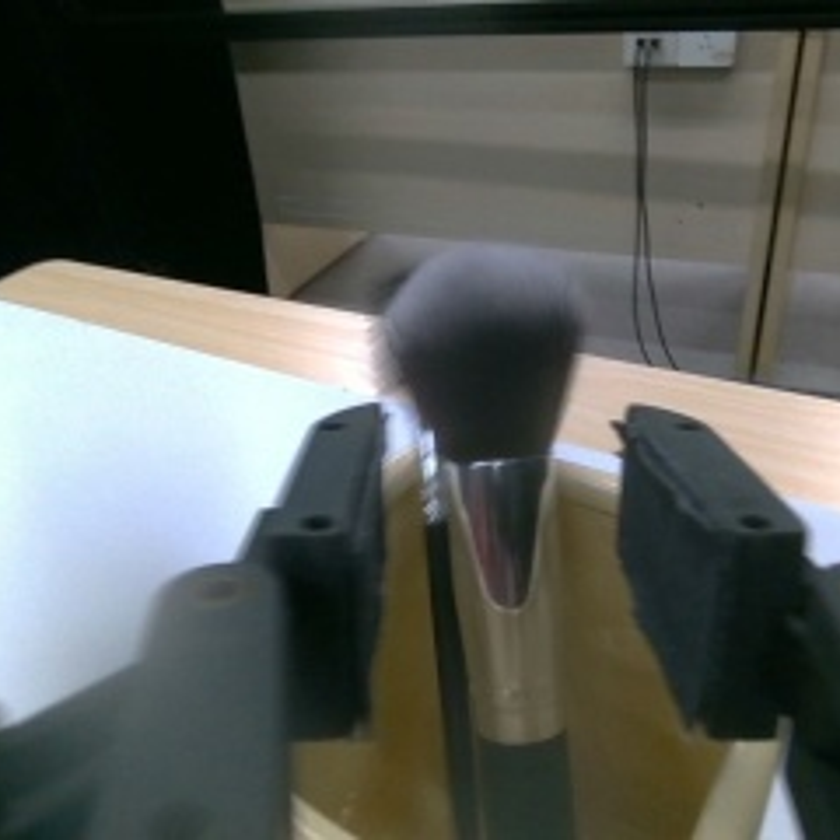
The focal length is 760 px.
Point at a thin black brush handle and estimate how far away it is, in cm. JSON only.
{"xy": [519, 768], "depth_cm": 11.6}
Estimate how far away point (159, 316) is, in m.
0.52
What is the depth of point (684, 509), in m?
0.08
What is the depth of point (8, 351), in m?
0.45
